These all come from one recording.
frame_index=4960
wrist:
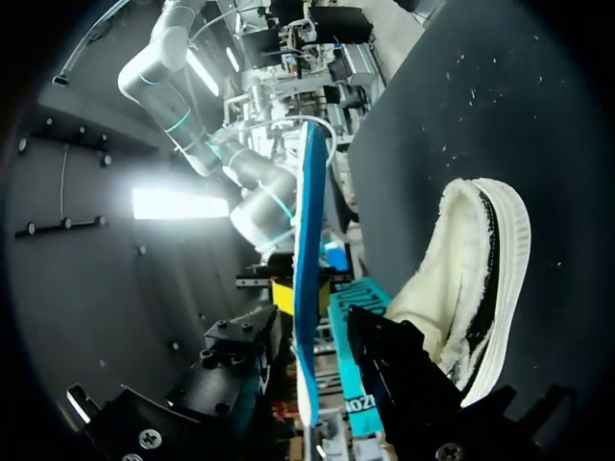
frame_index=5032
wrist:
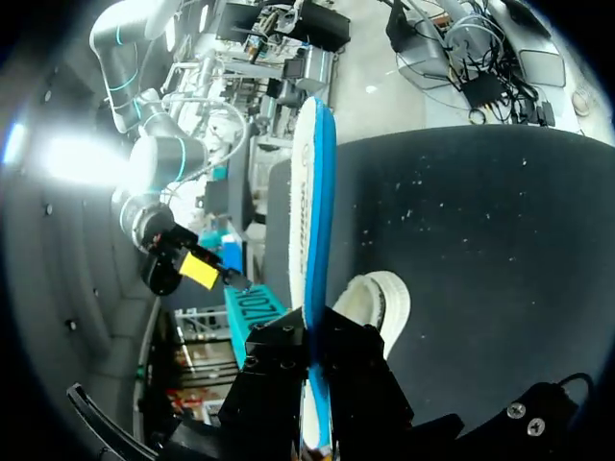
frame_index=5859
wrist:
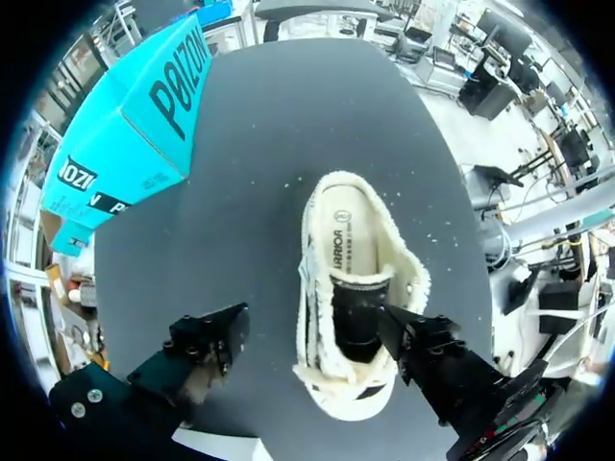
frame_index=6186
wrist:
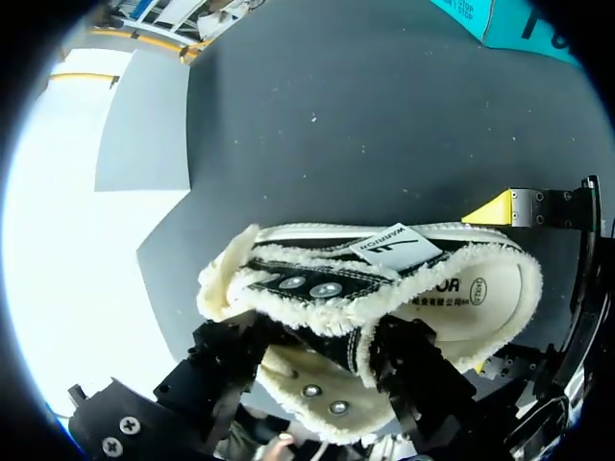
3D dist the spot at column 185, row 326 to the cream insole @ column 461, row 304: 42.1 cm
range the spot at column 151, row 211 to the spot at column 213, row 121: 16.6 cm
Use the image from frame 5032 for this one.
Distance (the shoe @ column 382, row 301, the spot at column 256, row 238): 136.4 cm
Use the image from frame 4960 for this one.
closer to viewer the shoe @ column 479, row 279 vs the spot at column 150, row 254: the shoe @ column 479, row 279
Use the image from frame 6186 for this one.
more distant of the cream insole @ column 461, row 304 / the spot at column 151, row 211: the spot at column 151, row 211
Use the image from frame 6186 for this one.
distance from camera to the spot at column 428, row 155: 11.8 cm
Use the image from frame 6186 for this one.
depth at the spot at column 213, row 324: 8.0 cm
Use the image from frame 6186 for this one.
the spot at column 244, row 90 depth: 17.7 cm
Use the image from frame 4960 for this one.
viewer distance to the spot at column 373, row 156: 39.7 cm
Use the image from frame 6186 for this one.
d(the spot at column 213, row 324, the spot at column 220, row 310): 3.1 cm
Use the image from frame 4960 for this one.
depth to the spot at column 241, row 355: 7.3 cm
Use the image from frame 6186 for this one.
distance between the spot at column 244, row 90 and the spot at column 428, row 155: 20.6 cm
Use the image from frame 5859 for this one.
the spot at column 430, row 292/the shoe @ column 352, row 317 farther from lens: the spot at column 430, row 292
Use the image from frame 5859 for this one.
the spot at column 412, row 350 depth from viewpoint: 7.1 cm
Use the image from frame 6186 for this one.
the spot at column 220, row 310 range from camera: 10.9 cm
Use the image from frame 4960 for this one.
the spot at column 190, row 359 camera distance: 243.5 cm
